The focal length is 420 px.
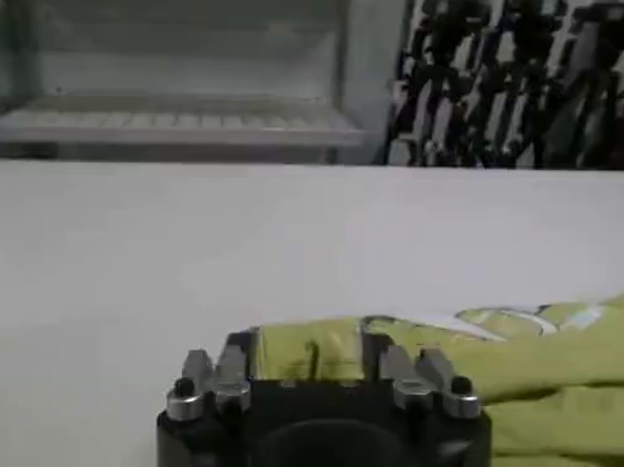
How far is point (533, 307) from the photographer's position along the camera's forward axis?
33.7 centimetres

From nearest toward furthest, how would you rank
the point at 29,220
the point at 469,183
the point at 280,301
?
the point at 280,301 < the point at 29,220 < the point at 469,183

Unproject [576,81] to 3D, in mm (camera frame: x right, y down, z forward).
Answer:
(830, -478, 1376)

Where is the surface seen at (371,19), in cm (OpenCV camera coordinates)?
(14.4, -52.2, 103.8)

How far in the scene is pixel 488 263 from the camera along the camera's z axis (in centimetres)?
40.1

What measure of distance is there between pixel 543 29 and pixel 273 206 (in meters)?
1.132

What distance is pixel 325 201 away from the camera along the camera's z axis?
0.496 meters

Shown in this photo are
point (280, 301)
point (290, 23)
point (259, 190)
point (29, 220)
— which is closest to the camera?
point (280, 301)

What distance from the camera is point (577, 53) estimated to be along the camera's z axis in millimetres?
1416

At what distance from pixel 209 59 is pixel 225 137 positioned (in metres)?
0.406

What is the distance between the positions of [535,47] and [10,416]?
4.687 ft

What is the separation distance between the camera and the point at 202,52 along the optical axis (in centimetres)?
124.4

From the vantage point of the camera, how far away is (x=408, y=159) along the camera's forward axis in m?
1.334

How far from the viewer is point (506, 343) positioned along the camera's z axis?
0.950ft

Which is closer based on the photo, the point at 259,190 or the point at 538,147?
the point at 259,190

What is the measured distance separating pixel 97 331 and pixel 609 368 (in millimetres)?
335

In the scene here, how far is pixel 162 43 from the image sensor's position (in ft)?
3.962

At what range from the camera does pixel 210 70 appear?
1.270 m

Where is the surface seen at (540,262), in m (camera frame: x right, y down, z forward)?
(0.216, 0.027, 0.411)

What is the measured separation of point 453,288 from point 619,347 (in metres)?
0.115

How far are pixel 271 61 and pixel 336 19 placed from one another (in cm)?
22.9

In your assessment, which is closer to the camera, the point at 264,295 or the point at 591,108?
the point at 264,295
